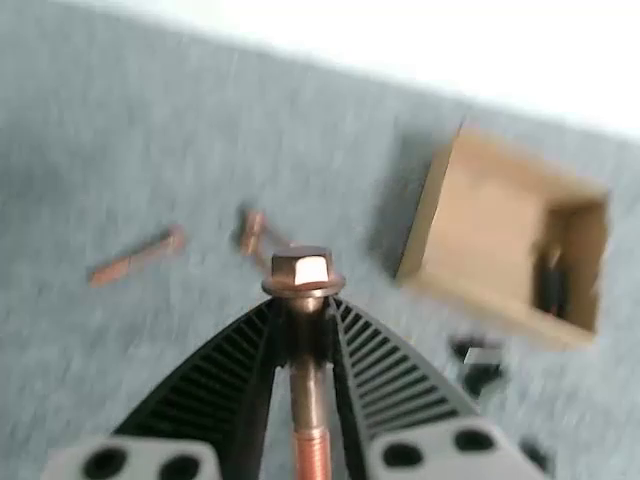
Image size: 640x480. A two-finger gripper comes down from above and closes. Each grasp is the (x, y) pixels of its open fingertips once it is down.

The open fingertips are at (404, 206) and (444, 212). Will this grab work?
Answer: Yes

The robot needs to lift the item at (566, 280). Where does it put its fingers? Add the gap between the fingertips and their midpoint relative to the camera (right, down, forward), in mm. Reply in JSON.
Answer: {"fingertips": [[485, 343], [497, 290]], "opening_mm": 48, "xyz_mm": [142, 64, 372]}

